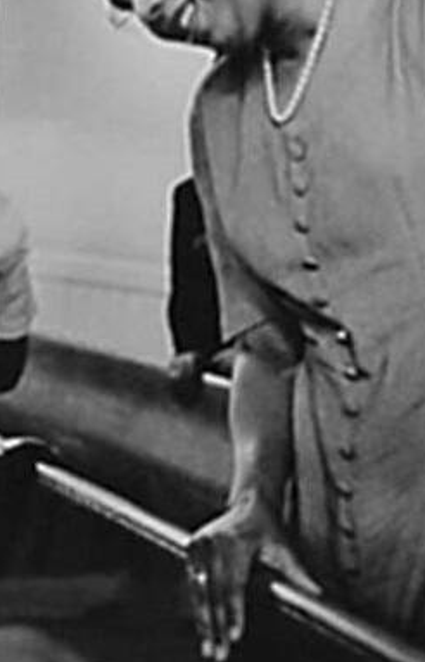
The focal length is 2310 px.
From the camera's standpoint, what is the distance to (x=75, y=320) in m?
2.22

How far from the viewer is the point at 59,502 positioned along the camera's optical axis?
223 cm

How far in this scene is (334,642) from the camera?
230 centimetres

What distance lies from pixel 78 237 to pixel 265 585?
394mm

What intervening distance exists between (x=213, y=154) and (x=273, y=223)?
0.09 metres

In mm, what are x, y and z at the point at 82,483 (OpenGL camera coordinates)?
(-127, -148, -2240)

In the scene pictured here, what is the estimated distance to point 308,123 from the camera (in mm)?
2291

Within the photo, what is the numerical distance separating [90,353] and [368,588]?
1.24 ft

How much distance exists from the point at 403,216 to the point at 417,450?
237 millimetres

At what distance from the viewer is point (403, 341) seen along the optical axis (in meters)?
2.32

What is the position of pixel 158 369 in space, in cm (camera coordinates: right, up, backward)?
(-5, -4, -226)

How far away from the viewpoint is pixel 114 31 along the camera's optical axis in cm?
224

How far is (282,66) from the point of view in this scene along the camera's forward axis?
229 cm

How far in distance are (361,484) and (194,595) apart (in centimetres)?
21

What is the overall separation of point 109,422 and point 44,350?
0.32 ft

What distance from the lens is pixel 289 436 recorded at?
232 cm

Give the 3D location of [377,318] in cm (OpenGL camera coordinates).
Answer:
(17, 1, -231)

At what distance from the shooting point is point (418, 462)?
2331mm
